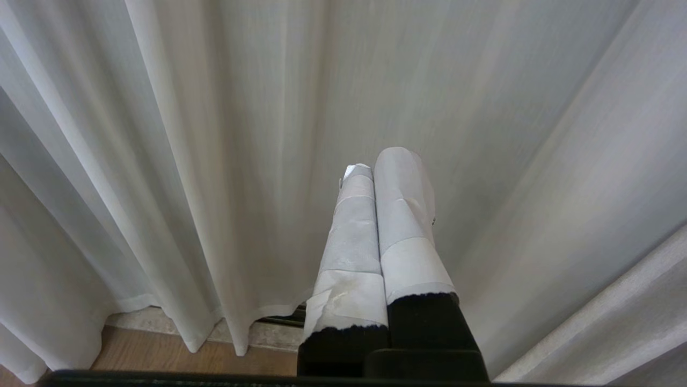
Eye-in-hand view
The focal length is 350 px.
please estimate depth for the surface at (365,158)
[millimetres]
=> 613
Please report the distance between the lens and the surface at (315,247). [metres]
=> 0.788
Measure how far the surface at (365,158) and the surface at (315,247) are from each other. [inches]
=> 10.8
